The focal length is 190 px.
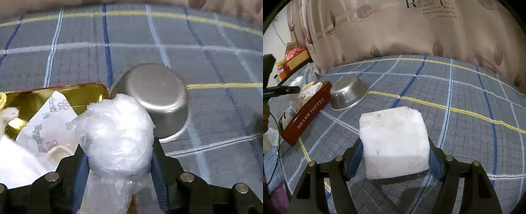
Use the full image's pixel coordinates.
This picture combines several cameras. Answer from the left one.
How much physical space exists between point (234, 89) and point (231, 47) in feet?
0.480

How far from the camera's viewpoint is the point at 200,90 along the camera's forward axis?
30.1cm

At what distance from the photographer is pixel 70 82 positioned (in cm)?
27.3

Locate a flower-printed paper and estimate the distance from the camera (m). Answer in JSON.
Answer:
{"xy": [52, 121], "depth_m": 0.174}

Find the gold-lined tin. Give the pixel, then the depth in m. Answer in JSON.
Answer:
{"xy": [80, 95], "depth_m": 0.215}

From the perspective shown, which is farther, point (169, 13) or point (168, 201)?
point (169, 13)

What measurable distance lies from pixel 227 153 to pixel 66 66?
0.286 m

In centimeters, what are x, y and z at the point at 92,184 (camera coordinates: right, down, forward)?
(-2.5, 5.1, 11.4)

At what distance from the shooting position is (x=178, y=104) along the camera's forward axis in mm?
231

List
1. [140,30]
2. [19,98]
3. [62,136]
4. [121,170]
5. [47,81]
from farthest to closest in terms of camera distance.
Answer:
[140,30], [47,81], [19,98], [62,136], [121,170]

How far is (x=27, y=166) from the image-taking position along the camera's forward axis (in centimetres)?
12.5

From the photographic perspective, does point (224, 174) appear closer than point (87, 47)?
Yes

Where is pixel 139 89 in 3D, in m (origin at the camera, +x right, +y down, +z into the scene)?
(0.011, -0.022, 0.232)

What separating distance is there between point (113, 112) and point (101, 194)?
0.055m

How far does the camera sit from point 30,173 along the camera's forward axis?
12.5 centimetres

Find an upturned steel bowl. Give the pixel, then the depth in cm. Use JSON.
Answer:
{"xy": [158, 100], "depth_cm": 22.7}

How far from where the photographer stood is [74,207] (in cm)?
6.7

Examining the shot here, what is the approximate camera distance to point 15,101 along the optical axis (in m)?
0.200

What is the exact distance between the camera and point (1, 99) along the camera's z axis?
0.171 metres

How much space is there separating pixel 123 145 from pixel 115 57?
0.792 ft
